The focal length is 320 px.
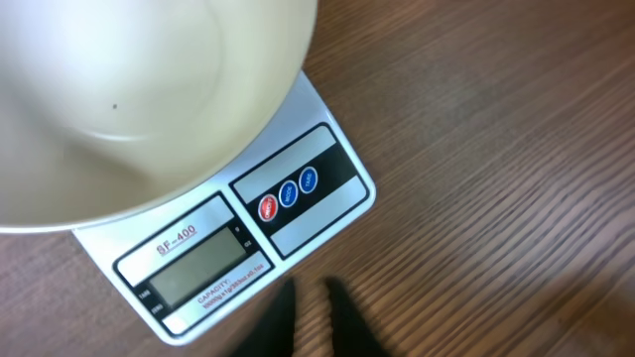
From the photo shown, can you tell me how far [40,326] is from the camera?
0.18m

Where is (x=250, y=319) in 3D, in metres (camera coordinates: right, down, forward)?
(-0.043, 0.089, 0.202)

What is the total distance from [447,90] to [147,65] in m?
0.20

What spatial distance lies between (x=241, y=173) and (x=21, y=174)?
93mm

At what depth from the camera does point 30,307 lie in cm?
17.9

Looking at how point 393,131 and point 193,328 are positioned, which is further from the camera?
point 393,131

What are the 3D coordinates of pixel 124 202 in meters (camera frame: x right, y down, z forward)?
(-0.065, 0.008, 0.107)

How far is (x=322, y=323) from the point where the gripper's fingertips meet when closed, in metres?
0.13

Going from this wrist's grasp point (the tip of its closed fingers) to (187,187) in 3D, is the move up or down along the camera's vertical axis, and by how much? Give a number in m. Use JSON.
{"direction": "up", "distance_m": 0.031}

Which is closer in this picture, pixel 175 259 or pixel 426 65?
pixel 175 259

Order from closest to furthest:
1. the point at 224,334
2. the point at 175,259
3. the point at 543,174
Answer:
the point at 175,259 < the point at 224,334 < the point at 543,174

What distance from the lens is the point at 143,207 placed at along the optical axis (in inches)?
3.87

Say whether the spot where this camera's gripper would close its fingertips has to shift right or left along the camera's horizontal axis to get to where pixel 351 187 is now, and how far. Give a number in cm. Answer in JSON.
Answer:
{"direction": "right", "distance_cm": 2.1}

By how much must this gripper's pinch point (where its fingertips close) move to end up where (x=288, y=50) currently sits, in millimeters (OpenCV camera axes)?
(-11, -82, 25)

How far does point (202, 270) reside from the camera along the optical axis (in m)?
0.18

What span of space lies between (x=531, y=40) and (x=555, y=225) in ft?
0.48

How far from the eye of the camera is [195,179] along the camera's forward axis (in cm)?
10.1

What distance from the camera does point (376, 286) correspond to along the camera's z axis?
0.22 metres

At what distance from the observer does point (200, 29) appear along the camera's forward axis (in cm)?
16.3

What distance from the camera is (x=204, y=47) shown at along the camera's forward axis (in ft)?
0.53

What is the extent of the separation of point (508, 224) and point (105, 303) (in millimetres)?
275

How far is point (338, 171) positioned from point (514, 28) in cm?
18.6

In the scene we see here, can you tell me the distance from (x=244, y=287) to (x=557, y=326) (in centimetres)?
24.1

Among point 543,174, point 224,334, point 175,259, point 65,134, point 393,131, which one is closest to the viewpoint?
point 65,134

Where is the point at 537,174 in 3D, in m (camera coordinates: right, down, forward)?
(0.169, -0.004, 0.247)

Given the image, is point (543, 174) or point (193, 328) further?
point (543, 174)

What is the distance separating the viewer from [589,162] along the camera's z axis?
0.26 meters
